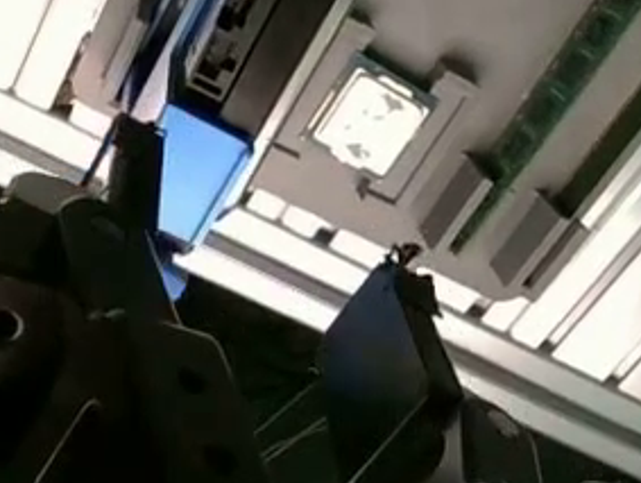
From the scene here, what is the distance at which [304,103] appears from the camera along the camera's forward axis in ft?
1.110

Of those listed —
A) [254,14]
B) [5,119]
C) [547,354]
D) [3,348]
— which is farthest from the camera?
[547,354]

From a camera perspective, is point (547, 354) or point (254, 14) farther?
point (547, 354)

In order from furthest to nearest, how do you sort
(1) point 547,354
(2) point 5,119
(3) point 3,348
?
(1) point 547,354 → (2) point 5,119 → (3) point 3,348

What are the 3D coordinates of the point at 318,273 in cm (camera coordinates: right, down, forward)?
(-0.2, 1.4, 39.0)

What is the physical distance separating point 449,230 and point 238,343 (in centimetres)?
105.6

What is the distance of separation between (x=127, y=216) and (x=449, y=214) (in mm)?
250

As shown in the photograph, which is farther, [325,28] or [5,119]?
[5,119]

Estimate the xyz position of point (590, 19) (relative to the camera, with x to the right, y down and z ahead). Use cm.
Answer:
(9.4, -7.8, 34.3)

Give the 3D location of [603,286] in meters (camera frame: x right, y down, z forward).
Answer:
(0.121, 0.021, 0.412)

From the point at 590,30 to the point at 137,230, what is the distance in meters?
0.261

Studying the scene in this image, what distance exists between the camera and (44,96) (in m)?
0.337

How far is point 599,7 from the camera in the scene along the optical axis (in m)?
0.342

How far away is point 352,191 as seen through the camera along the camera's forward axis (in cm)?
36.3

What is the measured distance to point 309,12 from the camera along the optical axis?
0.604 feet

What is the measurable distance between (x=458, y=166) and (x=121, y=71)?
0.138 metres

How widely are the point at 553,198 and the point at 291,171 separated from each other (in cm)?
10.6

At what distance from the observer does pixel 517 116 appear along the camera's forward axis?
1.175ft

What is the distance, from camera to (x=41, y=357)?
102 millimetres

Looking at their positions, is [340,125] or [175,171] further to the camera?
[340,125]

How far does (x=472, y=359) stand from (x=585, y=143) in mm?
110

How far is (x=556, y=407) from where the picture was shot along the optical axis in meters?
0.441

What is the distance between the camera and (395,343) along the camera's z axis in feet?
0.459
